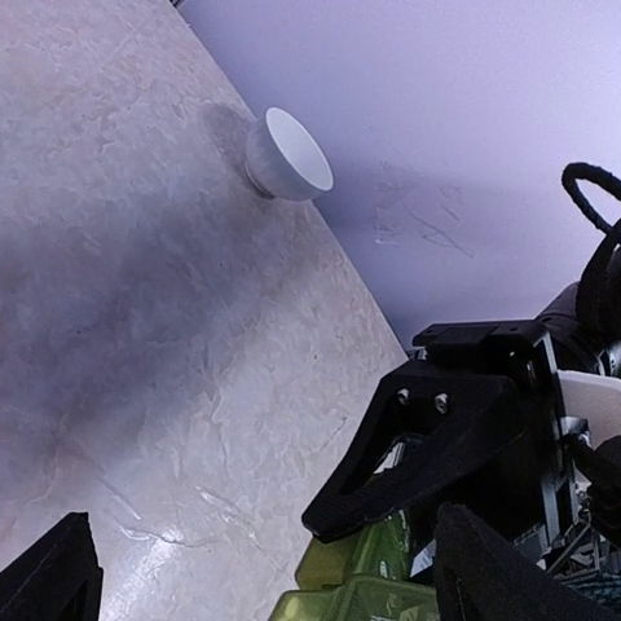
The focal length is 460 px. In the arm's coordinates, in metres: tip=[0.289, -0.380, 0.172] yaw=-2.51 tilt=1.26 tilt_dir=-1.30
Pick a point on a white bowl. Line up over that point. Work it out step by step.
White bowl: at (289, 167)
Going straight down, the gripper lands at: (25, 554)
Offset right in the picture ~ 0.147 m
Offset up in the picture ~ 0.377 m
Picture right, in the arm's axes = (cos(yaw), sin(yaw)) = (cos(-2.51), sin(-2.51)) = (-0.807, -0.590)
Picture up, in the arm's axes = (-sin(yaw), cos(yaw)) = (0.590, -0.807)
Move = offset right * picture right + offset up * picture up = 0.147 * (-0.807, -0.590) + 0.377 * (0.590, -0.807) = (0.104, -0.391) m
New position = tip + move = (0.289, -0.380) + (0.104, -0.391) = (0.393, -0.771) m
Length of the move = sqrt(0.104**2 + (-0.391)**2) = 0.405 m
Already lined up (within 0.02 m)? 0.405 >= 0.02, so no
